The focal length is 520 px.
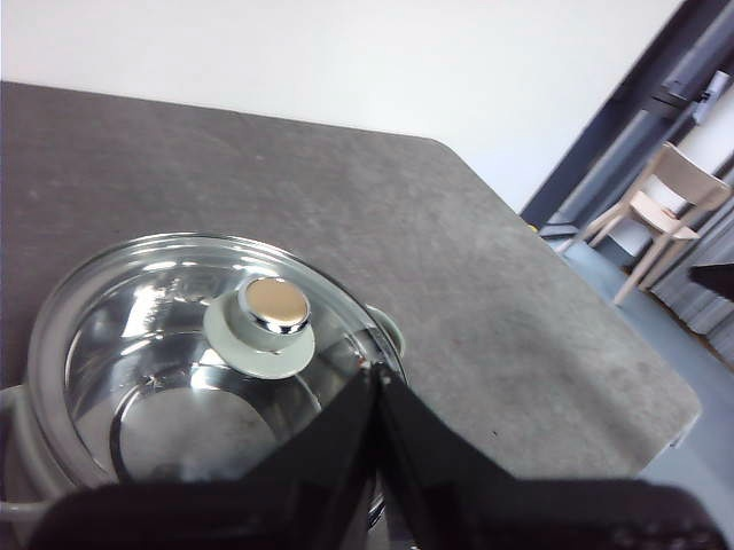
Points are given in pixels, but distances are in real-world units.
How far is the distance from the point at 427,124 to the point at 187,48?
0.57 meters

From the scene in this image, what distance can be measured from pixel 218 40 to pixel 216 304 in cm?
59.8

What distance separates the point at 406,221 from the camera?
2.822 ft

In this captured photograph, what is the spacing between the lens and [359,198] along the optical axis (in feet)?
2.77

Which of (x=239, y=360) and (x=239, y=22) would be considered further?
(x=239, y=22)

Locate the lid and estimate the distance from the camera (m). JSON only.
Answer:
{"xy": [139, 332], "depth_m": 0.381}

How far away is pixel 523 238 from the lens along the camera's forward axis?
3.368ft

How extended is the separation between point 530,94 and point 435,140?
0.30 m

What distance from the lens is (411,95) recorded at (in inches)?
42.64

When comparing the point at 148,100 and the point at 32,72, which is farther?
the point at 148,100

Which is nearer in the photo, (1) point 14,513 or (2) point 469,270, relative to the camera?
(1) point 14,513

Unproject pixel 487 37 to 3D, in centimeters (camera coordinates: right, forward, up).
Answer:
(23.2, 108.2, 49.5)

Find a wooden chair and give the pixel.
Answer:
[687,175]

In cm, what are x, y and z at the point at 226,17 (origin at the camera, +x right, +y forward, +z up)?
(-21.5, 75.5, 37.3)

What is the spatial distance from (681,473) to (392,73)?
192.3cm

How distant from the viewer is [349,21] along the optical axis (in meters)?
0.87

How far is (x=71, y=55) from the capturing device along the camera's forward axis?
67.8 cm

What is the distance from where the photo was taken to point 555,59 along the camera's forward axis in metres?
1.26

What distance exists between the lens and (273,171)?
785 millimetres
